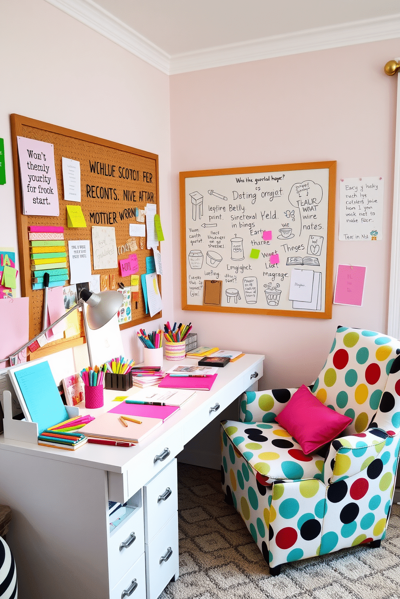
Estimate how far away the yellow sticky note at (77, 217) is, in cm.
205.9
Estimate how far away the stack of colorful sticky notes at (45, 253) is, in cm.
191.7
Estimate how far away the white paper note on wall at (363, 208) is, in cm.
246.7
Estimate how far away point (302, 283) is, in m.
2.646
